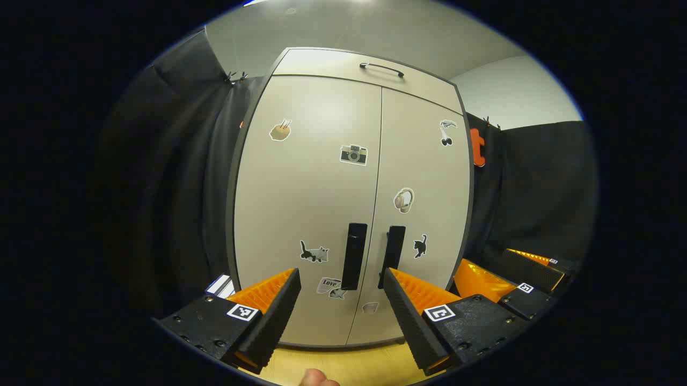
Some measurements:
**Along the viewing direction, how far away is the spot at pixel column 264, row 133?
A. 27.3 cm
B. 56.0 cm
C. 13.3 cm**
A.

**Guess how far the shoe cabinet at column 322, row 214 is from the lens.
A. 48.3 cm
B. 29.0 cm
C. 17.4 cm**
B.

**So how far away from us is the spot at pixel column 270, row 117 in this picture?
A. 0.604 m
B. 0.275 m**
B.

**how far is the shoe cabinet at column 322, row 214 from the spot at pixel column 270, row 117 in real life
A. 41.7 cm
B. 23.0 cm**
B.

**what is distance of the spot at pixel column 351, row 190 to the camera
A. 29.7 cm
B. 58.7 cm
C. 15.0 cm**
A.

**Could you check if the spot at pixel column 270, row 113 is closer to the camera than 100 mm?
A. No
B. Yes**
A.

